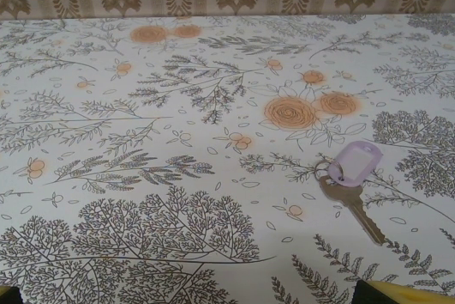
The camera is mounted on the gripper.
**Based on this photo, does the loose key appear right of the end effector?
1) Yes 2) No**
1

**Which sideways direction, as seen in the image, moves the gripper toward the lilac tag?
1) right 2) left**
1

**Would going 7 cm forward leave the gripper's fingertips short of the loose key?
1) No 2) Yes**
2

